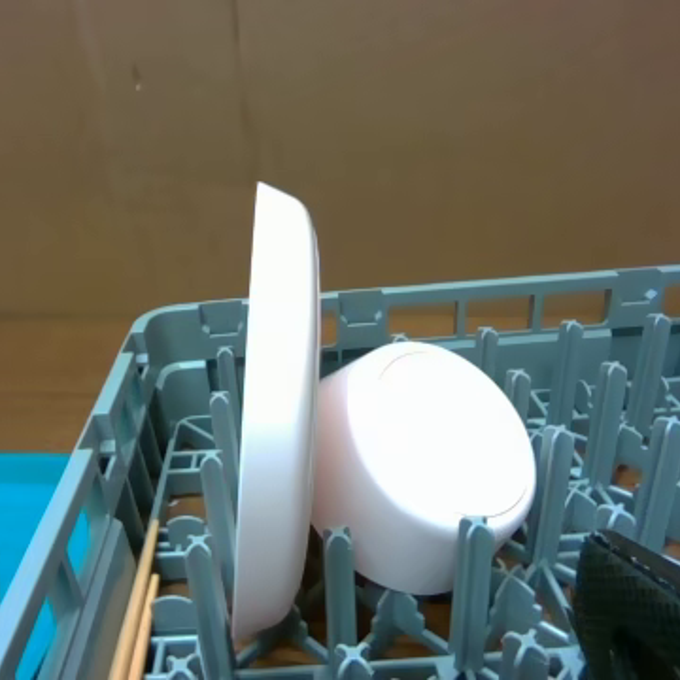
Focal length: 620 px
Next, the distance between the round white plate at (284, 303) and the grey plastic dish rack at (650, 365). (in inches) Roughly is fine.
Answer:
about 12 inches
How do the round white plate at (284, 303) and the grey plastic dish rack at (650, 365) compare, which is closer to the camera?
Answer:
the round white plate
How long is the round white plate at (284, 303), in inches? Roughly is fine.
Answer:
about 6 inches
